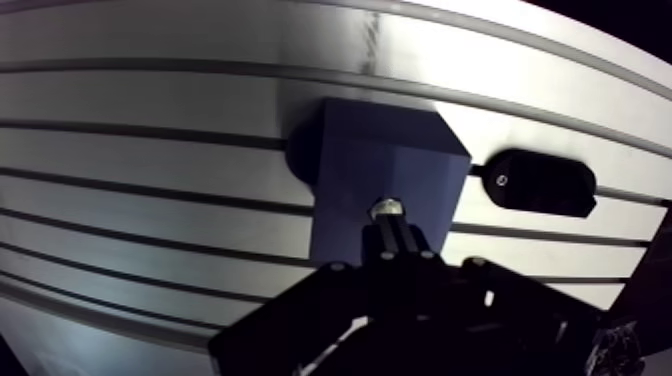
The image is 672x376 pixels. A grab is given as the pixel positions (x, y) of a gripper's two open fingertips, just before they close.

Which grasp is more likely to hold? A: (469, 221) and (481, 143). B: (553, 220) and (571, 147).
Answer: B

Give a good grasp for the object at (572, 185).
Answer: [[534, 222], [567, 147]]

